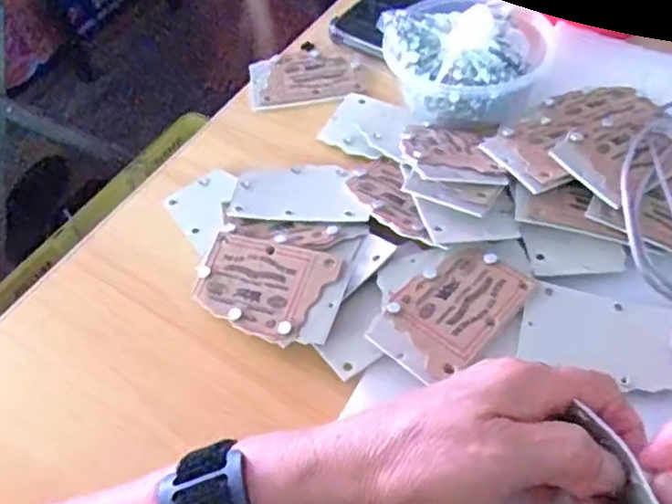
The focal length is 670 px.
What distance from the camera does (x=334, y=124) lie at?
468 millimetres

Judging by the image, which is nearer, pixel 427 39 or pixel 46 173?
pixel 427 39

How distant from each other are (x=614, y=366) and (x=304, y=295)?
0.161m

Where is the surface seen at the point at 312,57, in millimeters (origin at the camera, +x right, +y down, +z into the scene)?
(-18, -149, 518)

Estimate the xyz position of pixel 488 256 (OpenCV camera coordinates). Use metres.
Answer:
(0.084, 0.002, 0.371)

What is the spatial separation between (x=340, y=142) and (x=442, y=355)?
0.181 m

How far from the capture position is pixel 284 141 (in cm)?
46.7

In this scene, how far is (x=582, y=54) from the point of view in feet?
1.588

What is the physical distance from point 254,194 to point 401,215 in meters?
0.093

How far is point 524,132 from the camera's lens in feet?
1.362

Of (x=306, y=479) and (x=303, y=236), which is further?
(x=303, y=236)

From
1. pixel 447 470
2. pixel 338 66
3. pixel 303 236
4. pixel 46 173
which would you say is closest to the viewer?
pixel 447 470

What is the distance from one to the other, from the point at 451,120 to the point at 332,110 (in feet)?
0.288

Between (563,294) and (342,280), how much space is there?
0.388 ft

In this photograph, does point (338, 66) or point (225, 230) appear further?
point (338, 66)

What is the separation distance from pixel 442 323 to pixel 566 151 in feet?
0.433

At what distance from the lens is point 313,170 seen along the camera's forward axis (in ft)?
1.423

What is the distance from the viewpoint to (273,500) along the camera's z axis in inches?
9.96

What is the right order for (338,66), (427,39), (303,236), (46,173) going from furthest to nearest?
(46,173) > (338,66) > (427,39) > (303,236)

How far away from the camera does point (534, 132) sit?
1.366 ft

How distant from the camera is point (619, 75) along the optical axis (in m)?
0.472

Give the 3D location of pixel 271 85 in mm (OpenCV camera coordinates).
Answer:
(-48, -123, 497)

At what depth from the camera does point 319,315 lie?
359 millimetres
